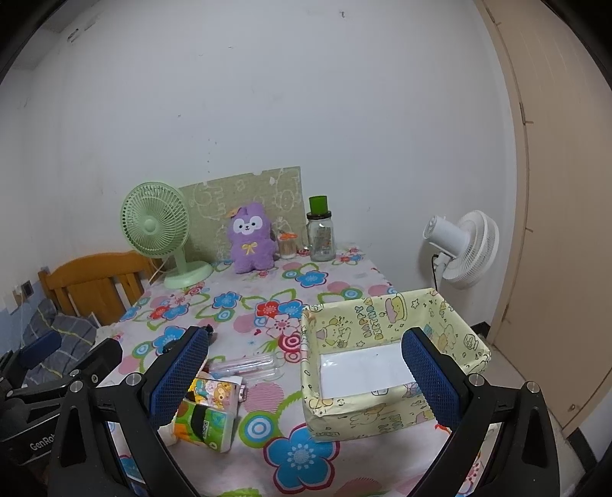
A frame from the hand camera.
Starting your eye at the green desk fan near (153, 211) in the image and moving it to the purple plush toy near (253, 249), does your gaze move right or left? Right.
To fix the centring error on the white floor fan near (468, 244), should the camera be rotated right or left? Right.
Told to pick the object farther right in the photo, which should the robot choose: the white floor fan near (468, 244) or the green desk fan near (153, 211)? The white floor fan.
